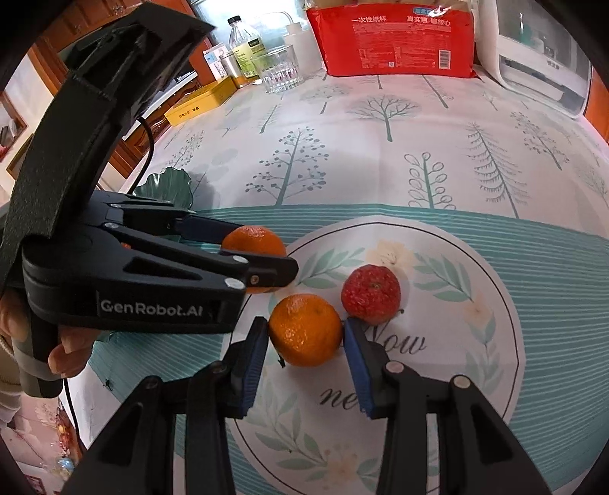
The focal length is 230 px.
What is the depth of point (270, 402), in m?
0.125
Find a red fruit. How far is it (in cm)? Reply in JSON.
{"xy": [371, 293], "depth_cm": 11.4}
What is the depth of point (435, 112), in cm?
21.0
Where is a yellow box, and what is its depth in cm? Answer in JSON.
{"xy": [202, 101], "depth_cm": 40.3}
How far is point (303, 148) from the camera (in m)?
0.229
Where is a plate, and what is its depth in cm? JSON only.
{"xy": [476, 343], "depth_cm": 10.5}
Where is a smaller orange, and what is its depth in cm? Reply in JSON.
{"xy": [305, 331], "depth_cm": 10.5}
